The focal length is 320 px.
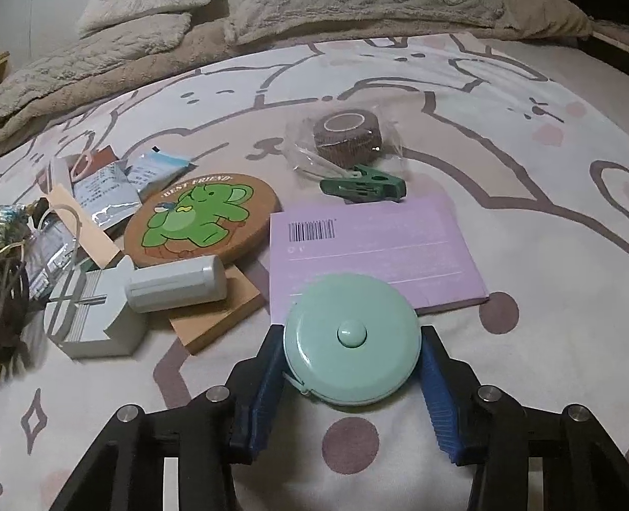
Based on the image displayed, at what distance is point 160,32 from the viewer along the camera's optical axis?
493 millimetres

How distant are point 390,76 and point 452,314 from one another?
0.319 metres

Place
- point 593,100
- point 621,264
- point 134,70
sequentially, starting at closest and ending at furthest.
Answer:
point 621,264 < point 593,100 < point 134,70

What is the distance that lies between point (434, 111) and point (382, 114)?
50 mm

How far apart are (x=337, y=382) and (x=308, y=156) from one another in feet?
0.524

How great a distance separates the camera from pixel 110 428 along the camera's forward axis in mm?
63

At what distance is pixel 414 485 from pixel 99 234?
8.12 inches

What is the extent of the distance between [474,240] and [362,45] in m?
0.481

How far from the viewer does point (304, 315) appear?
0.113 metres

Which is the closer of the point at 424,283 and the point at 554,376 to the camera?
the point at 554,376

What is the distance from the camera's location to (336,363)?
0.101 m

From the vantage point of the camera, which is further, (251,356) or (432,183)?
(432,183)

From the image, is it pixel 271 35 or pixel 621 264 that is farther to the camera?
pixel 271 35

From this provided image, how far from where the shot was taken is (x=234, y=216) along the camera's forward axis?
0.556ft

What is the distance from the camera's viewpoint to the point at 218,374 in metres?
0.116

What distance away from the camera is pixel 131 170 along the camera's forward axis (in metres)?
0.228

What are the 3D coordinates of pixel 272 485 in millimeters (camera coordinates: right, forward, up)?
(-16, 84, -76)

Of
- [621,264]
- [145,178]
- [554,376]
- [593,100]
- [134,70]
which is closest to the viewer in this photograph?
[554,376]

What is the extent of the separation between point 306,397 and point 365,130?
16.5 centimetres

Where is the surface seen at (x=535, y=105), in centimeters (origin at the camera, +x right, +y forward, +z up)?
(24.0, 25.9, 17.0)

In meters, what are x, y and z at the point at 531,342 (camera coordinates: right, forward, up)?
(0.087, 0.103, -0.036)

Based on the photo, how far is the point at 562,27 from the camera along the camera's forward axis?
493 mm

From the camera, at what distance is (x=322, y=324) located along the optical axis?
110 mm
